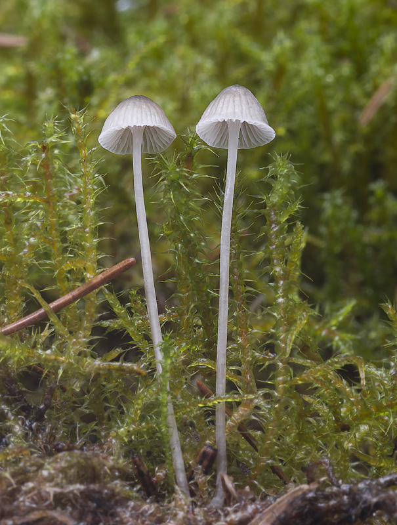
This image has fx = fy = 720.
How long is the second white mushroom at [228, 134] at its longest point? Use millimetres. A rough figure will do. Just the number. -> 54
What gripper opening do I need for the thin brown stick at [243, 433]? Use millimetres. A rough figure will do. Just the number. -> 1
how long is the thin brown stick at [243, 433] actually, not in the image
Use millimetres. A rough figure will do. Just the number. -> 19
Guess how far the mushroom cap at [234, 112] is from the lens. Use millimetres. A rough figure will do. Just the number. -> 89
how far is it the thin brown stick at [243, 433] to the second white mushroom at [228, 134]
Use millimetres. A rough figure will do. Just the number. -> 41
